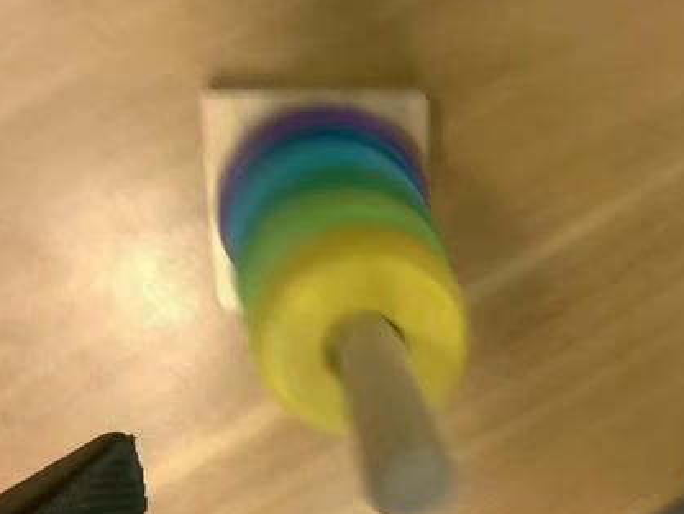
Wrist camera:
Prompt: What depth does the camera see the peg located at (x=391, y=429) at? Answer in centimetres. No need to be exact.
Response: Looks like 10 cm.

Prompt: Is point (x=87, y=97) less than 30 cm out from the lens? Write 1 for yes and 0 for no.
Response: 1

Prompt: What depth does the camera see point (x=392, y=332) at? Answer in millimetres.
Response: Its depth is about 135 mm.

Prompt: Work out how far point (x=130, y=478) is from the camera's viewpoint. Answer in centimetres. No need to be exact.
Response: That's 9 cm.

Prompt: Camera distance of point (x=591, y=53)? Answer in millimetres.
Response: Close to 265 mm.

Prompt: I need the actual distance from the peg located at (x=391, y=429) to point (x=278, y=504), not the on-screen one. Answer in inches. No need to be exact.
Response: Around 9 in, point to point.

